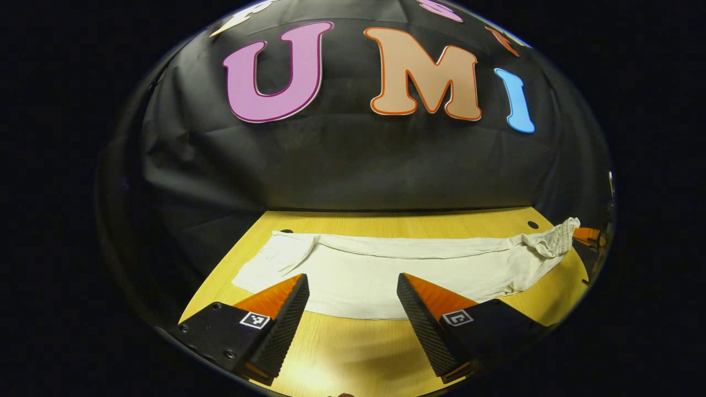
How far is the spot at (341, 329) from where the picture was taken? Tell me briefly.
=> From where the picture was taken, the spot at (341, 329) is about 14.7 centimetres away.
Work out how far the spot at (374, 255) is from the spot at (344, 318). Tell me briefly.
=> The spot at (374, 255) and the spot at (344, 318) are 11.6 centimetres apart.
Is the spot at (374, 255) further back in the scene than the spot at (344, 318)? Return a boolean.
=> True
